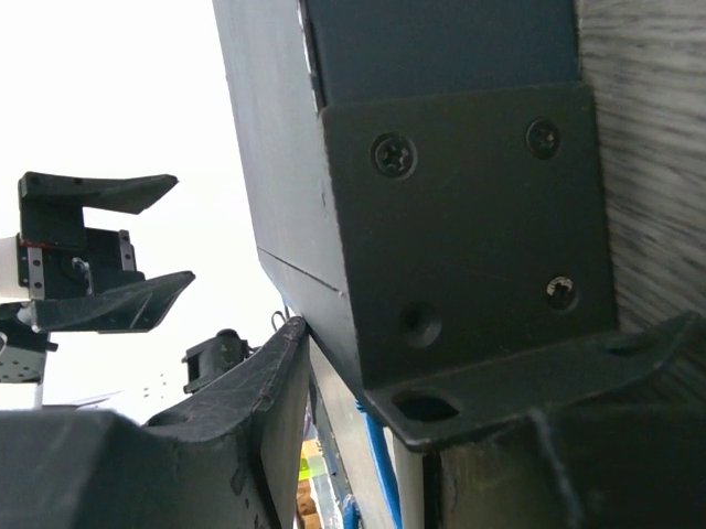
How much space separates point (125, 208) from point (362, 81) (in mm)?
443

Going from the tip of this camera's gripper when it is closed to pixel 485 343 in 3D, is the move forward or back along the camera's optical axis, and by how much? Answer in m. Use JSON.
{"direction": "back", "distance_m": 0.079}

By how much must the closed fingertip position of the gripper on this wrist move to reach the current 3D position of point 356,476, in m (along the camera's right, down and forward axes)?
(0.005, 0.156, 0.244)

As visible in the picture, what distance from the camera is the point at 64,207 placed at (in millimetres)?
422

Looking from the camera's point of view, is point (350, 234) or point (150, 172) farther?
point (150, 172)

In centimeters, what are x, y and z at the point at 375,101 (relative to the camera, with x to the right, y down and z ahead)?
(0.3, -2.2, 6.3)

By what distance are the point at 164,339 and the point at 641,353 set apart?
3.127 ft

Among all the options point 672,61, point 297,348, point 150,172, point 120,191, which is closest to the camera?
point 672,61

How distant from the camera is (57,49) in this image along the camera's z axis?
67.1 centimetres

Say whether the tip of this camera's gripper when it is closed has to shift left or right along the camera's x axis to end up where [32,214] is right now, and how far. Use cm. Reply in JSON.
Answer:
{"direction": "left", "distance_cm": 26.8}

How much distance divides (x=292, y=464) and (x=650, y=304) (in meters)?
0.07

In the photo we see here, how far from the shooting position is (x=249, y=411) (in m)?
0.07

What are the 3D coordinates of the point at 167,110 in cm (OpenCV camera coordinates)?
(-28.9, -23.9, 74.4)

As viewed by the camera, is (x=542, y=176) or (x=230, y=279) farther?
(x=230, y=279)

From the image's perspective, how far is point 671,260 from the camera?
65mm

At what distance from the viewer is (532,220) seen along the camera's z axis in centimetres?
7.0

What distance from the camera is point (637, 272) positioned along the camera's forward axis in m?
0.07

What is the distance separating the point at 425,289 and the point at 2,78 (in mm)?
827

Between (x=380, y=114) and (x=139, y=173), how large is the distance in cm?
80.3

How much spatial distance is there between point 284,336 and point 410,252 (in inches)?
2.56

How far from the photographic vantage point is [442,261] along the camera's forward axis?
6.7 cm

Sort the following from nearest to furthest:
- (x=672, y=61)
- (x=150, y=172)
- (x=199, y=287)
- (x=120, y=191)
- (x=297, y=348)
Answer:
1. (x=672, y=61)
2. (x=297, y=348)
3. (x=120, y=191)
4. (x=150, y=172)
5. (x=199, y=287)

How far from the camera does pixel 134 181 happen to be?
42.7 cm

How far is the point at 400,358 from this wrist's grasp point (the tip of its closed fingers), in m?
0.08

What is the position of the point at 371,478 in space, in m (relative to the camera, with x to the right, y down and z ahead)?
(0.012, 0.145, 0.320)

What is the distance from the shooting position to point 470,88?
0.218ft

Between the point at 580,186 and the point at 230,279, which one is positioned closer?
the point at 580,186
